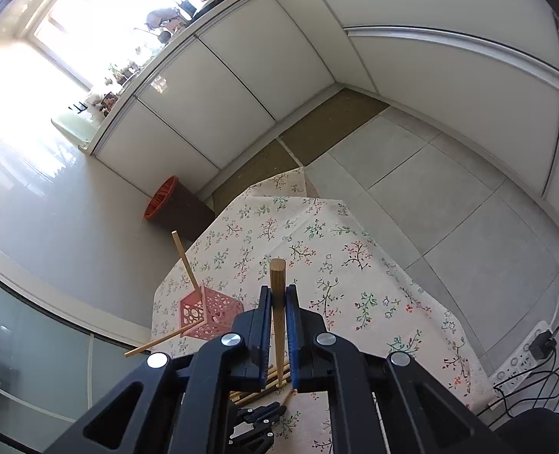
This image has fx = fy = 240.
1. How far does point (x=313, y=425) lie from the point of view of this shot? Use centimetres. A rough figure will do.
About 24 centimetres.
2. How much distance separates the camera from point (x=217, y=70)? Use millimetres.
Roughly 914 millimetres.
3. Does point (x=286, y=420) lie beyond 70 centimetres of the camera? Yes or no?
No
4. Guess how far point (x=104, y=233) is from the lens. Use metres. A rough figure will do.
Maybe 0.81 metres.
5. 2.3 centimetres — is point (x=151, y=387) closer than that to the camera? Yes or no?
No
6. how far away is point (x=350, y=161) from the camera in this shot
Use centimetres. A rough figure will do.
Point (x=350, y=161) sits about 85 centimetres away.
